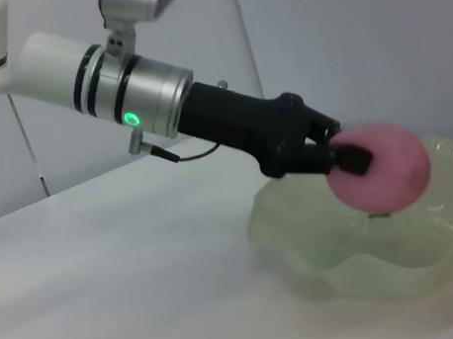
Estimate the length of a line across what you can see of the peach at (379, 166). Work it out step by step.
Real span ≈ 6.4 cm
Opposite edges: (379, 124), (379, 213)
Span in the image = 213 − 124 = 89 px
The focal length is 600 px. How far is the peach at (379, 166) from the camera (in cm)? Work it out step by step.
Depth = focal length × real span / span in the image = 600 × 6.4 / 89 = 43.1 cm
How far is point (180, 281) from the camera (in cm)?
55.3
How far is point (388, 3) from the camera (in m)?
0.63
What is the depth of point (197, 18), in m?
0.90
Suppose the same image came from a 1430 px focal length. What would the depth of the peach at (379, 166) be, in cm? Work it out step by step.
Depth = focal length × real span / span in the image = 1430 × 6.4 / 89 = 102.8 cm
